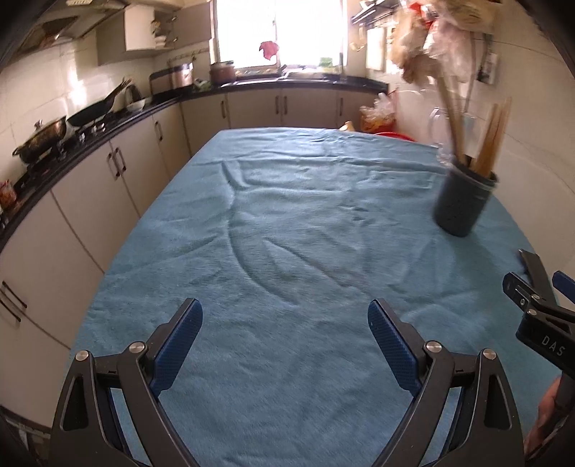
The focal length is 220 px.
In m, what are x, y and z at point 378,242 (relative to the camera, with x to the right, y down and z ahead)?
(0.107, 0.004, 0.240)

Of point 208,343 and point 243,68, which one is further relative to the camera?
point 243,68

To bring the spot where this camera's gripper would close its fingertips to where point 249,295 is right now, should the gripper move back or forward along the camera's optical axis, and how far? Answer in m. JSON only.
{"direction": "forward", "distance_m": 0.063}

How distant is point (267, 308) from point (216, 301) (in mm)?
47

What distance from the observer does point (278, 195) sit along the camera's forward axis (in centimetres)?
30.6

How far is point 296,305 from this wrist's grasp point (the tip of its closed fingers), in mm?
61

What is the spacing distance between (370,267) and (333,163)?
0.779 feet

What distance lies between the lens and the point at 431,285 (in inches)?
7.64

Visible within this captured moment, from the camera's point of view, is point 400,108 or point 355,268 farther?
point 400,108

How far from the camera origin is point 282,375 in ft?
0.463

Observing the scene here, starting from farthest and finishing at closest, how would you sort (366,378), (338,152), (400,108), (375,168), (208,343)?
(400,108)
(338,152)
(375,168)
(208,343)
(366,378)

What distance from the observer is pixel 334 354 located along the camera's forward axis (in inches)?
6.00

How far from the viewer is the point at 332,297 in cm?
19.2

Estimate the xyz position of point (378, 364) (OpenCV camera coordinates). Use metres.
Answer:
(0.074, 0.098, 0.143)

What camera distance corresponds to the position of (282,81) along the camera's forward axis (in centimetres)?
113.7

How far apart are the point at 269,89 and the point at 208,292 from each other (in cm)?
141.3

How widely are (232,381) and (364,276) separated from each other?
15.4 centimetres

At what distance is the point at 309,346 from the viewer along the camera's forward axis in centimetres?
15.9

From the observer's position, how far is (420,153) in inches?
18.08

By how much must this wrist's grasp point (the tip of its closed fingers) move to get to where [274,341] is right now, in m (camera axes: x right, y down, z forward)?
(-0.009, 0.046, 0.032)

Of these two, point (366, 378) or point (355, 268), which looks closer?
point (366, 378)

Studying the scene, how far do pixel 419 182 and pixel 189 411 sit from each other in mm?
459

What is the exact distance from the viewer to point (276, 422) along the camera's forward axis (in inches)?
4.47

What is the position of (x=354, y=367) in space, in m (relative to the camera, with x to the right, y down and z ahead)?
(0.053, 0.098, 0.144)

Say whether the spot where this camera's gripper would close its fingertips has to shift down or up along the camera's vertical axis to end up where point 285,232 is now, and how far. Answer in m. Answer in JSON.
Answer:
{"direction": "up", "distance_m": 0.043}

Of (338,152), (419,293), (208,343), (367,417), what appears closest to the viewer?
(367,417)

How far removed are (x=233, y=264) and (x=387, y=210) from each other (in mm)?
214
